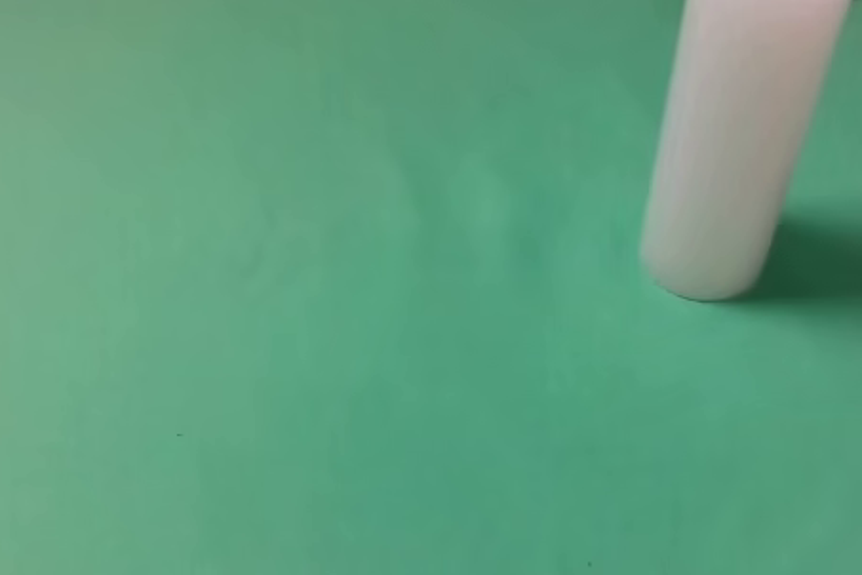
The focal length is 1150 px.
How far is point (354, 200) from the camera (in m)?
0.450
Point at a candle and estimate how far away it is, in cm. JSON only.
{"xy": [765, 8], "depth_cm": 32.2}
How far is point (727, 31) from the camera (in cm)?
33.3
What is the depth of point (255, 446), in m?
0.374
